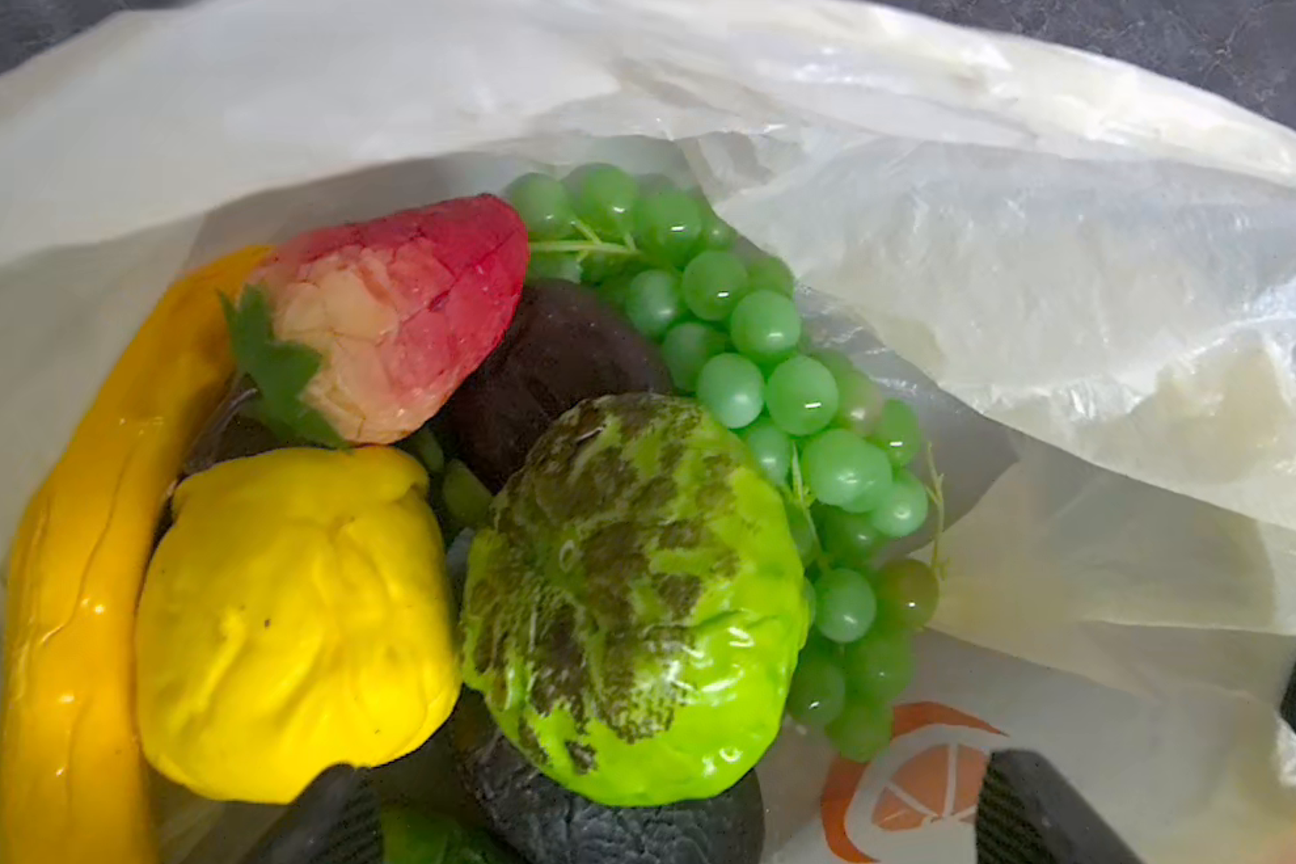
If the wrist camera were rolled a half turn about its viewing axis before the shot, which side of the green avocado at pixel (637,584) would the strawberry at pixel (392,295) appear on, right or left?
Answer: right
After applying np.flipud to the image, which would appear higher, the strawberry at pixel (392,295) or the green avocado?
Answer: the green avocado
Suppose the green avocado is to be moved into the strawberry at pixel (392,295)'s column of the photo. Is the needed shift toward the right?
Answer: no
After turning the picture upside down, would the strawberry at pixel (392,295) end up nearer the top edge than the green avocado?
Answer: no
